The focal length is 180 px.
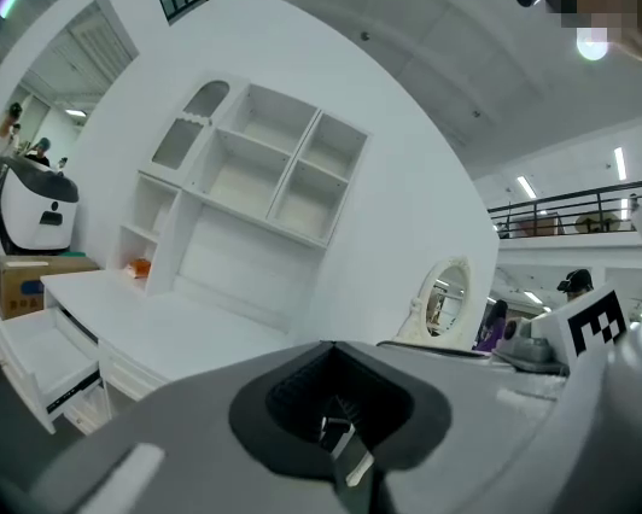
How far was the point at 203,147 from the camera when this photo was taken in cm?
65.2

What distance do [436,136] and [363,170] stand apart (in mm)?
814

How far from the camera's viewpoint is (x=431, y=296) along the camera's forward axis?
3.904 ft

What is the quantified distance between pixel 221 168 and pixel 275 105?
450 millimetres

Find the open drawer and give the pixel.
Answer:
(45,363)

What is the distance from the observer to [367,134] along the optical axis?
788mm

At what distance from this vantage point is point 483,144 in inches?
131.11

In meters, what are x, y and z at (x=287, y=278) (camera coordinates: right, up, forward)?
(-0.181, -0.115, 0.983)

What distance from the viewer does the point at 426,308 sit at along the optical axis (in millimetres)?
1093

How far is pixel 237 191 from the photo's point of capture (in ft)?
2.966

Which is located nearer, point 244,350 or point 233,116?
point 244,350

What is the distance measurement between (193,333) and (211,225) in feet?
1.847

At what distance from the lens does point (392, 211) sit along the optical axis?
3.560ft

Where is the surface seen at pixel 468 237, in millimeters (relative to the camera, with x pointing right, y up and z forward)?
(1211, 158, 1234)

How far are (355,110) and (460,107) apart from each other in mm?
4321

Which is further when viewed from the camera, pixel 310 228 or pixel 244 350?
pixel 310 228

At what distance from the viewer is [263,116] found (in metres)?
0.894

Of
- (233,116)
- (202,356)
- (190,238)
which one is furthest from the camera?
(190,238)
